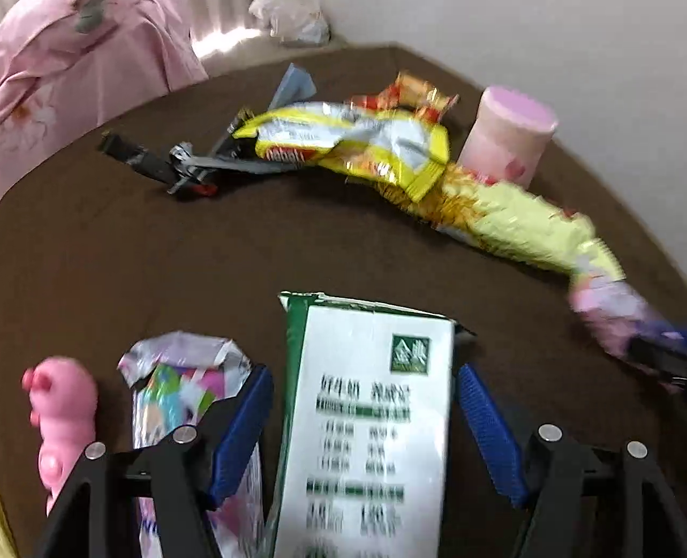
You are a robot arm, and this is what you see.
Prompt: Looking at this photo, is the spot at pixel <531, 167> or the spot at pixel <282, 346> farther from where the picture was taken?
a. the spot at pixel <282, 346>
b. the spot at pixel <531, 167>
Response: b

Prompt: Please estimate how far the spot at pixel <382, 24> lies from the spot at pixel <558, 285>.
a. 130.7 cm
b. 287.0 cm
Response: a

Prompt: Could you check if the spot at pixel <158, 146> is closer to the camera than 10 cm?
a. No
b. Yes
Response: a

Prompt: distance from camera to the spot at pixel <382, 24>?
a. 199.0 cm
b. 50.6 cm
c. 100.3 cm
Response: c

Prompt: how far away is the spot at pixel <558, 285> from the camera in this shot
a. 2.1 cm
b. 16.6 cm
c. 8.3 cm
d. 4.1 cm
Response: b

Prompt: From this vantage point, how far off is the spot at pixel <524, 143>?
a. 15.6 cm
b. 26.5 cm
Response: a

